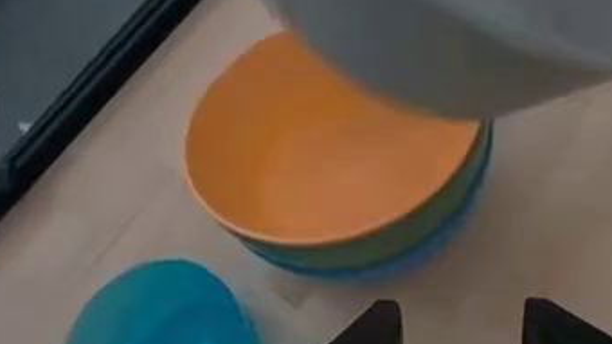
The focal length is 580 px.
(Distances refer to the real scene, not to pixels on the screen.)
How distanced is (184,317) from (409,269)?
0.153 meters

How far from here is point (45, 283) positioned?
0.463m

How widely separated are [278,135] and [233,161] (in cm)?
3.6

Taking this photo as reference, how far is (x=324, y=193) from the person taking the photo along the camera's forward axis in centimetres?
35.3

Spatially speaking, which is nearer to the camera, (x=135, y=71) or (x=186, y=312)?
(x=186, y=312)

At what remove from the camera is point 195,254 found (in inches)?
16.88

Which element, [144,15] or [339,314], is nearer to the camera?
[339,314]

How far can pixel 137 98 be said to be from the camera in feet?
1.707

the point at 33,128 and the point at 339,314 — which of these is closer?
the point at 339,314

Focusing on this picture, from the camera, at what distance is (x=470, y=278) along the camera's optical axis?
1.141ft

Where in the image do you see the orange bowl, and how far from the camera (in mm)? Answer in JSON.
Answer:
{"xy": [319, 175], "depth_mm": 359}

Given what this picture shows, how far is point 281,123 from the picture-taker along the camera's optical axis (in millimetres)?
370

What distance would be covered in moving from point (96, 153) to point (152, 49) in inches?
4.00

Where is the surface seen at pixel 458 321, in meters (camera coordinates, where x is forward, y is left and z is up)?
(0.338, -0.092, -0.090)

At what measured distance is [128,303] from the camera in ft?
1.277

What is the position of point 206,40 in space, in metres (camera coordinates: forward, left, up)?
(0.525, 0.081, 0.109)

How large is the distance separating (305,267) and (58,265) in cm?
25.2

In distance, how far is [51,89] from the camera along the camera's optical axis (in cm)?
177.3
